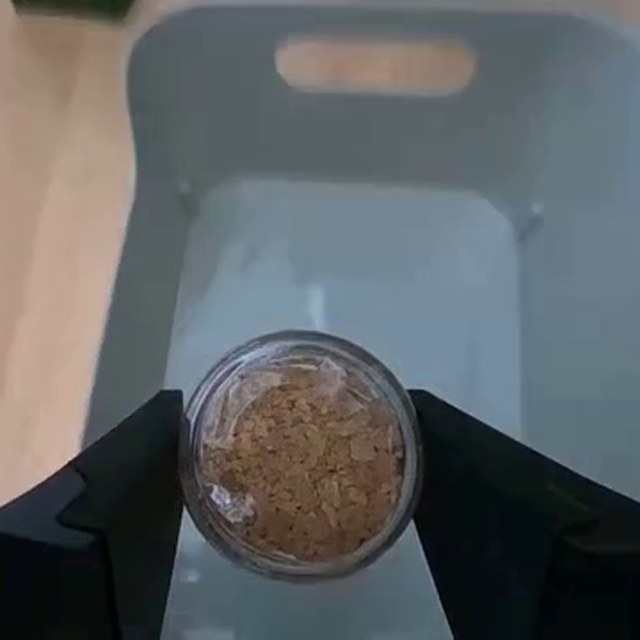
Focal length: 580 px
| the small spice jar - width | 3.5 centimeters |
